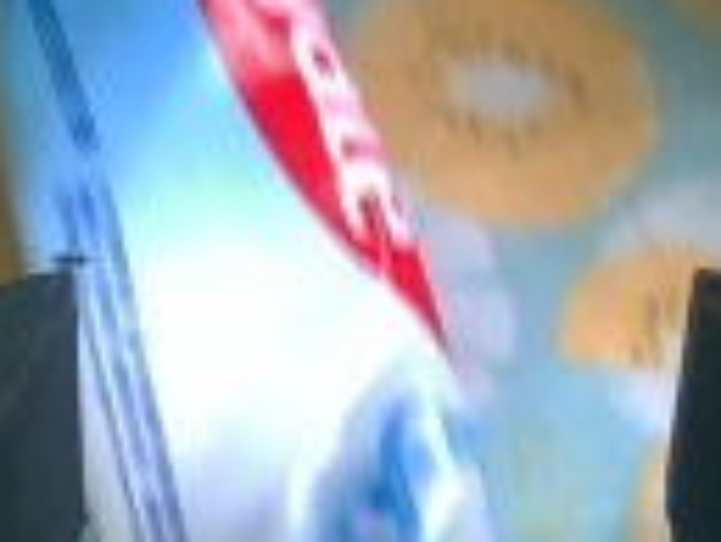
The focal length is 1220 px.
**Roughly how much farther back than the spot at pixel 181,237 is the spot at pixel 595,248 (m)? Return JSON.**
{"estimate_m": 0.043}

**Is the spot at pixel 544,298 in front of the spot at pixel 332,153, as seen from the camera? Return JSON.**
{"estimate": false}

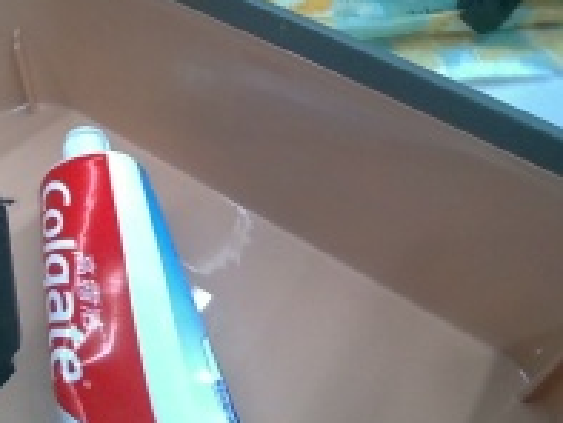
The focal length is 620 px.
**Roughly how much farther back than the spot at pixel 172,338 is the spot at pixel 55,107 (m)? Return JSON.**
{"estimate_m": 0.092}

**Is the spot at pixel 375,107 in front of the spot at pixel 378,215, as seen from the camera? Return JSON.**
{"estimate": true}

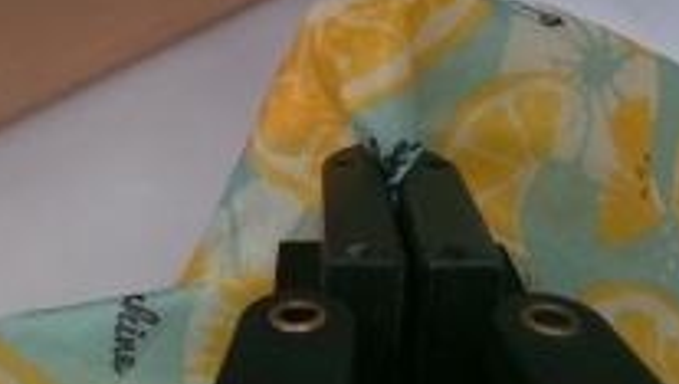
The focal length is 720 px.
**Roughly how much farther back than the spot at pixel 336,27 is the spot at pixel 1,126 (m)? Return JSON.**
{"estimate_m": 0.050}

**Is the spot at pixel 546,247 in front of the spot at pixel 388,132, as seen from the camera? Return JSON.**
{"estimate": false}

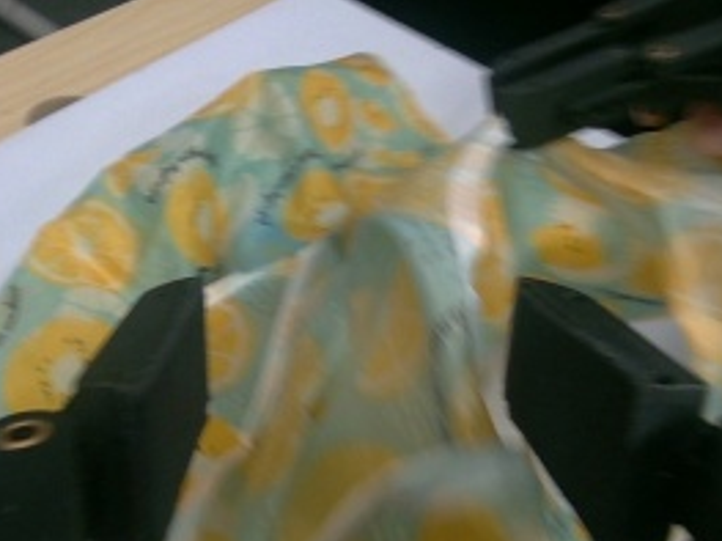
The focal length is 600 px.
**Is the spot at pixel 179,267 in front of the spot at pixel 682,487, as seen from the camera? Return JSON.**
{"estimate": false}

